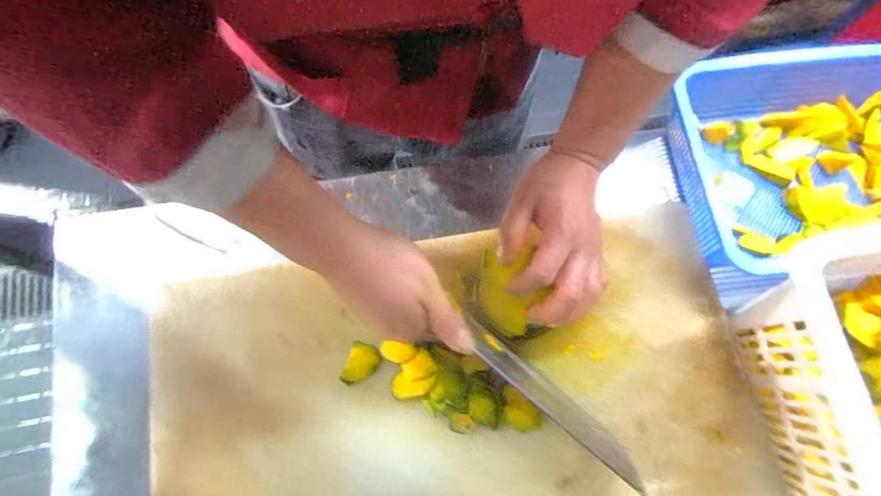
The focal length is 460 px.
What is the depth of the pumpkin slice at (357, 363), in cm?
43.1
